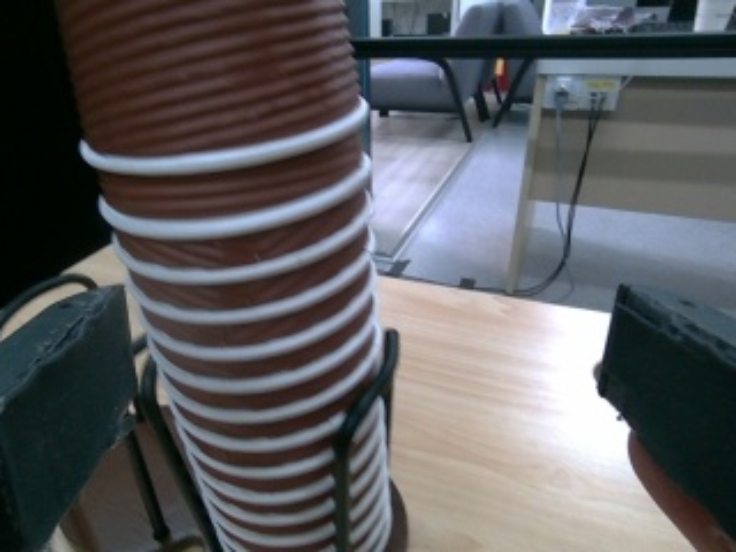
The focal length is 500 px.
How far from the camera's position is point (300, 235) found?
139 millimetres

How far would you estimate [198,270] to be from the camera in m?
0.135

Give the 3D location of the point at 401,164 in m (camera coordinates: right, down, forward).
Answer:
(0.183, -0.636, 2.876)

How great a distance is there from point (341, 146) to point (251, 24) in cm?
4.0

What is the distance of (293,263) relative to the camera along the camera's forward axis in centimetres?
14.0

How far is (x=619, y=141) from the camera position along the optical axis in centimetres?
134.3

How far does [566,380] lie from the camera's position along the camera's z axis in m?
0.372

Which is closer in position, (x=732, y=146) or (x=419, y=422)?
(x=419, y=422)

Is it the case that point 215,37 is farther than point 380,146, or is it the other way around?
point 380,146

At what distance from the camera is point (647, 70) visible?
1247 millimetres

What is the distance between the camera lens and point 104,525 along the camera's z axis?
25.6 cm

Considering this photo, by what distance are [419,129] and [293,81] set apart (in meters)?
3.548

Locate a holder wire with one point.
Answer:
[346, 438]

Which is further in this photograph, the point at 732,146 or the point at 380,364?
the point at 732,146

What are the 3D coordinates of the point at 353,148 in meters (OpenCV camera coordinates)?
(-0.005, -0.038, 0.148)

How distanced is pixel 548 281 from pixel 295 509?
1661 mm

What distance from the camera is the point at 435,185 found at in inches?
101.19

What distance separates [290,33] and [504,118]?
12.548 feet
